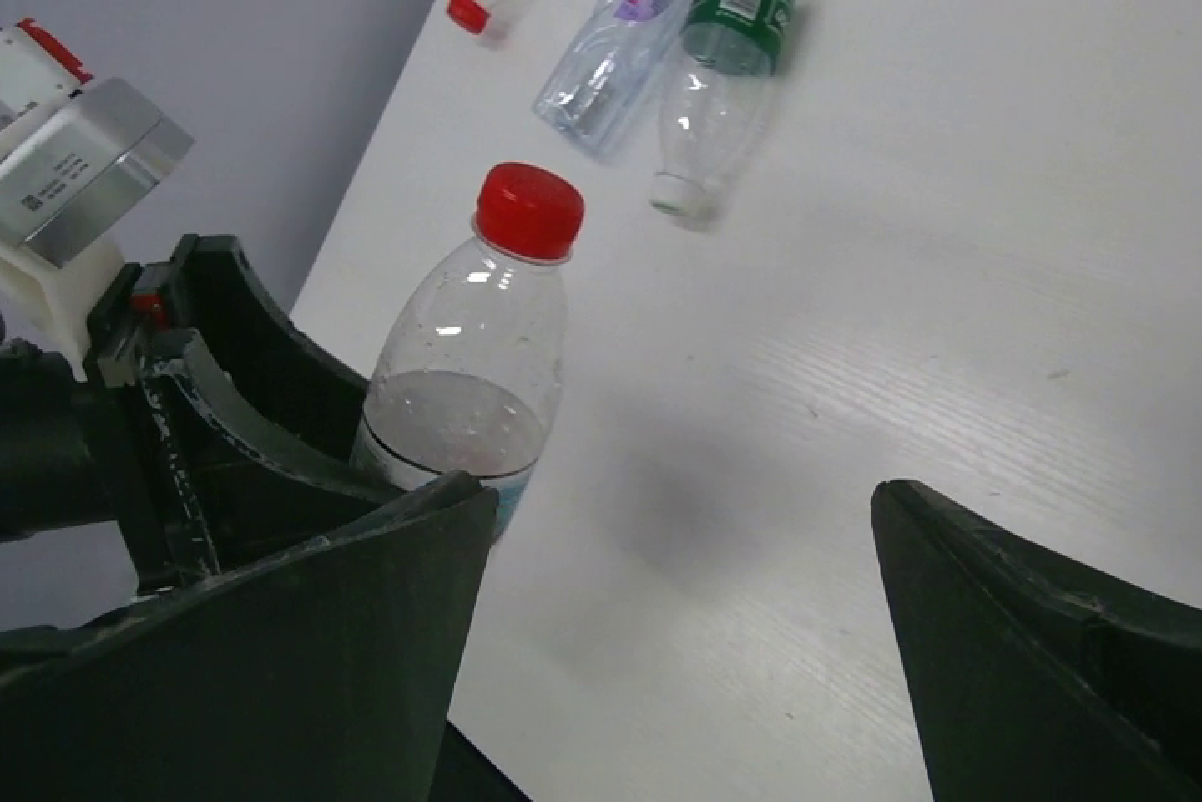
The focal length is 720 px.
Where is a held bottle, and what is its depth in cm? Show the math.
Pixel: (476, 358)
Opposite edges: (409, 299), (561, 369)
Size in the image = √((561 - 409)² + (369 - 299)²) = 167 px
Physical size ≈ 5.5 cm
Depth = focal length × physical size / size in the image = 720 × 5.5 / 167 = 23.7 cm
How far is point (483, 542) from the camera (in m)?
0.144
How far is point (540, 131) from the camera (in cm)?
56.2
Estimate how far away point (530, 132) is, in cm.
56.7
